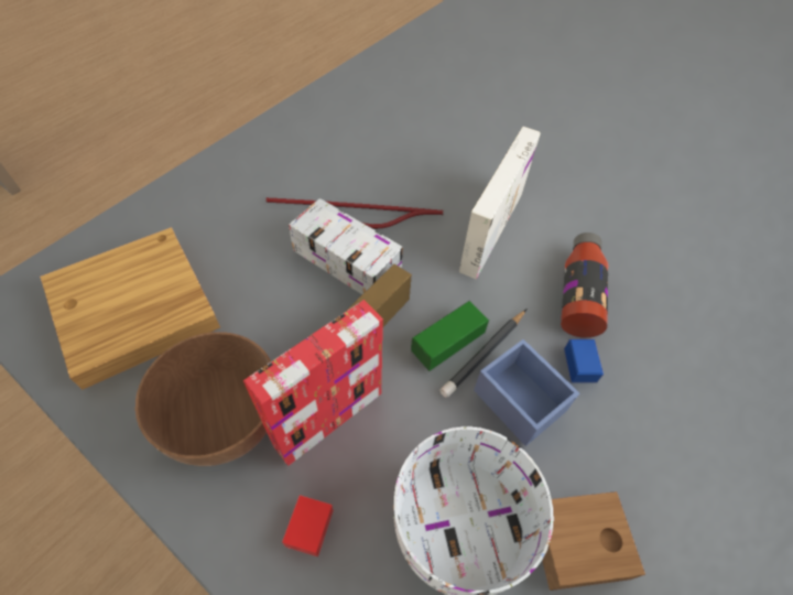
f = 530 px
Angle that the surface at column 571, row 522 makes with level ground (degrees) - 0°
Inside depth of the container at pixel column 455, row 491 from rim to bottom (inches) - 2.7 in
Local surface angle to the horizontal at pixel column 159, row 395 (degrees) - 75°
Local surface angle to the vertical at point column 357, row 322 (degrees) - 90°
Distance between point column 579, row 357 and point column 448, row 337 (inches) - 5.0 in
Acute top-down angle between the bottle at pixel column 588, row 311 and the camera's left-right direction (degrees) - 76°
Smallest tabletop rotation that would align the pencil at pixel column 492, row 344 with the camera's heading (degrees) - 41°
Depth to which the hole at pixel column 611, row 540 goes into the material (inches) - 0.3 in
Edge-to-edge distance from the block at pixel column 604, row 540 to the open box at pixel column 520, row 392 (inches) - 2.1 in
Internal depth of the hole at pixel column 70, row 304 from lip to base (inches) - 0.2 in
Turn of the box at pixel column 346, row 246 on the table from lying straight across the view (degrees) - 37°
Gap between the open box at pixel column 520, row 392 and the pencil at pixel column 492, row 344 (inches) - 0.5 in
